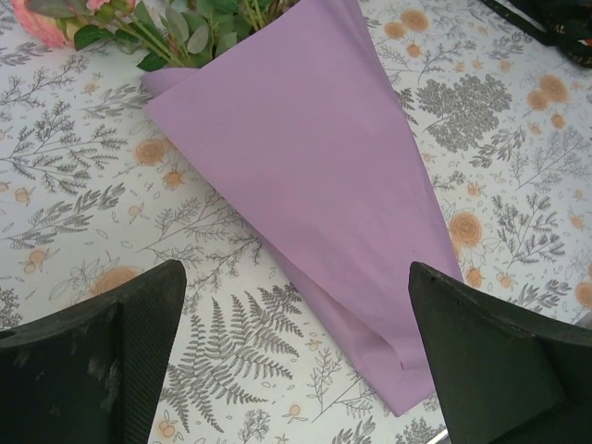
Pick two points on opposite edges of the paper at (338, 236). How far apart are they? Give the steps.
True size ≈ 38.9 cm
Edge pixels: (244, 41), (418, 400)
Apparent size = √((418 − 244)² + (400 − 41)²) = 399 px
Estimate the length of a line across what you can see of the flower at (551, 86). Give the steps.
True size ≈ 4.8 cm
Edge pixels: (542, 77), (566, 101)
Apparent size = √((566 − 542)² + (101 − 77)²) = 34 px
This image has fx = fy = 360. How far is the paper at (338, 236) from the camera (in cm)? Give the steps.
Depth = focal length × true size ÷ apparent size = 360 × 38.9 ÷ 399 = 35.1 cm
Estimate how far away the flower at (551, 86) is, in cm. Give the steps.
Depth = focal length × true size ÷ apparent size = 360 × 4.8 ÷ 34 = 50.8 cm
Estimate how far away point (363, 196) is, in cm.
35.2
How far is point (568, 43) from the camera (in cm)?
52.8
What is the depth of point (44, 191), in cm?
33.7
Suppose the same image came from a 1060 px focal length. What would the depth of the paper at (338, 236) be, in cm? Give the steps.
Depth = focal length × true size ÷ apparent size = 1060 × 38.9 ÷ 399 = 103.3 cm
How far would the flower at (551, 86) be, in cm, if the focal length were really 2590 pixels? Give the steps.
Depth = focal length × true size ÷ apparent size = 2590 × 4.8 ÷ 34 = 365.6 cm
